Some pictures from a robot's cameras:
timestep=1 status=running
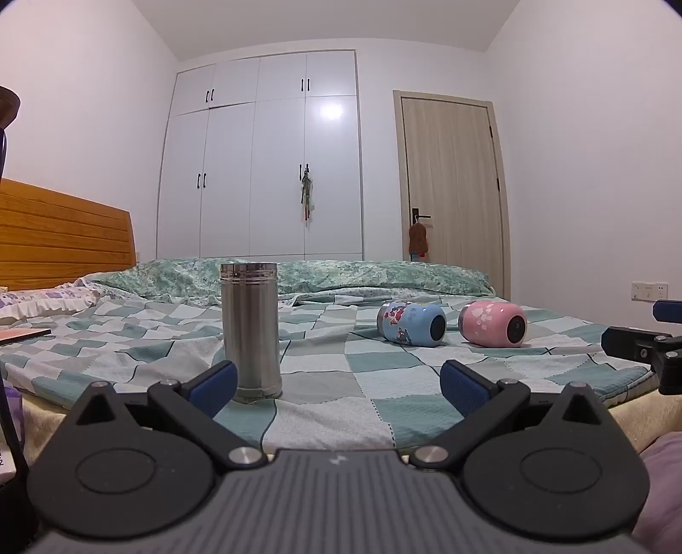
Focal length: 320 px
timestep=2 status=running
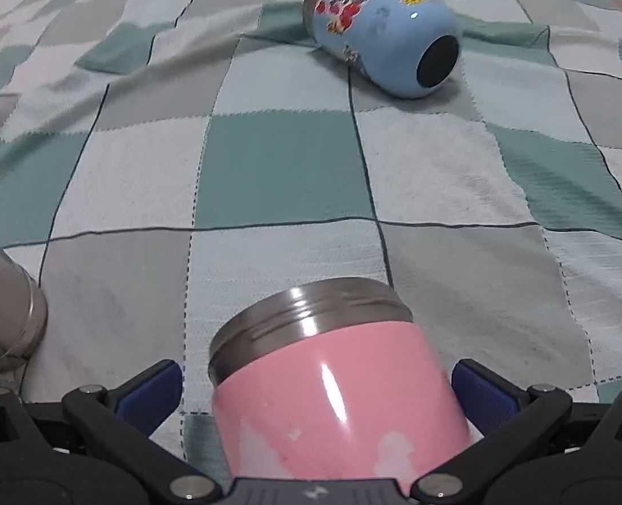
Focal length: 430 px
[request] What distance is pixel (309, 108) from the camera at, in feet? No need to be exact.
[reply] 1 foot
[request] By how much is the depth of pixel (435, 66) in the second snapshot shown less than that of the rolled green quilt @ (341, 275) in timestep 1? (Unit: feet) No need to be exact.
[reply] 3 feet
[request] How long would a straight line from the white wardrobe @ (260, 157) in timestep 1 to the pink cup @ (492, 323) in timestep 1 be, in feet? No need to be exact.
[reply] 7 feet
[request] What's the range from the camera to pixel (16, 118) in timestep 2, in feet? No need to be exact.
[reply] 1 foot
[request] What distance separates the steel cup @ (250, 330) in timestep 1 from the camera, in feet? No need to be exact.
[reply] 1 foot
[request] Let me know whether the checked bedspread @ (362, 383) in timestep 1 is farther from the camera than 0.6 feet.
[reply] yes
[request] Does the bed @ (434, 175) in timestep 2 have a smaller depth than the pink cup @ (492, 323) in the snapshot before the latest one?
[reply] yes
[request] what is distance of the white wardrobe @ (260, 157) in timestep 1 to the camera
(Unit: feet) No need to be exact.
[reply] 7 feet
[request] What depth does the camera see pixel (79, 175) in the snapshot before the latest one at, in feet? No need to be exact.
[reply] 4 feet
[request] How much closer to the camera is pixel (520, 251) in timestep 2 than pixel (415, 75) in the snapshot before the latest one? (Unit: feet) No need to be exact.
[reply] 7 feet
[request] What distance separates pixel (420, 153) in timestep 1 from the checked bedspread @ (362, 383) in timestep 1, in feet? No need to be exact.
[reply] 8 feet
